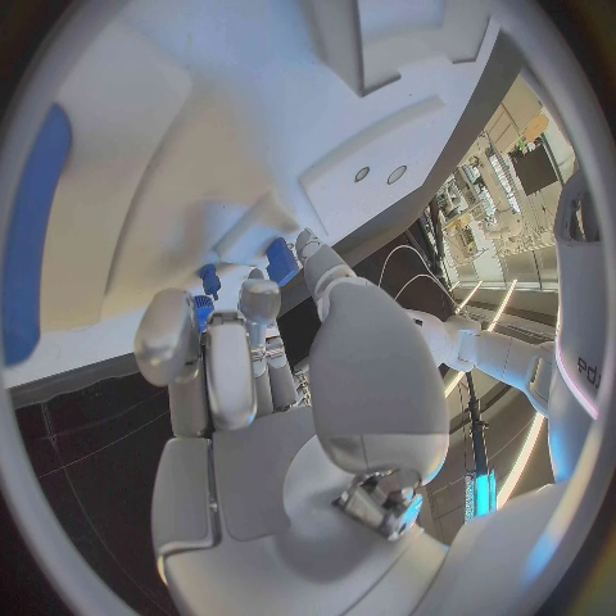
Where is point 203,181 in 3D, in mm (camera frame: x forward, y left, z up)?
(60, 42, 44)

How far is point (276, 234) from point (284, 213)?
0.055ft

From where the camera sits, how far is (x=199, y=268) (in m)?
0.114

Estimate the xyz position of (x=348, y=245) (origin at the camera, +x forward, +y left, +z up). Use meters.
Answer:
(0.298, -0.084, 0.089)

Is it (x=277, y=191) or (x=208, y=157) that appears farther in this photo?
(x=277, y=191)

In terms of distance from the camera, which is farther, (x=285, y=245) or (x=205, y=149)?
(x=285, y=245)

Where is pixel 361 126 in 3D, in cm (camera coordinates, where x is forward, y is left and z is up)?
(7.3, -3.3, 8.1)

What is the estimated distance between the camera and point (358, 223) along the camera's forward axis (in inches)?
8.19

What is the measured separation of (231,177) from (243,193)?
0.042ft

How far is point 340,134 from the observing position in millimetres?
73

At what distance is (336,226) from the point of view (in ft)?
0.570

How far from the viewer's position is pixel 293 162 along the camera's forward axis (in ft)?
0.260

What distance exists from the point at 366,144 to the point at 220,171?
0.081m

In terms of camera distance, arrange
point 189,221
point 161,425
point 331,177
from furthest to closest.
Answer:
point 161,425 > point 331,177 > point 189,221

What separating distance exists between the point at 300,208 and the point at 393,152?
77 millimetres

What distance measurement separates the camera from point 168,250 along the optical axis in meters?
0.079

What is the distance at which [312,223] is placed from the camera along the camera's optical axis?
149 millimetres

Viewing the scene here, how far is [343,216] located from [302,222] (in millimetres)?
49

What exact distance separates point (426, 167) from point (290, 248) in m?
0.175

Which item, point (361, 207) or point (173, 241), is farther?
point (361, 207)

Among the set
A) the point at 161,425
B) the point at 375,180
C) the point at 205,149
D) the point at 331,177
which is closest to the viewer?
the point at 205,149

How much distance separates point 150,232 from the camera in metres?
0.061

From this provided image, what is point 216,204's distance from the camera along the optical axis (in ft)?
0.250
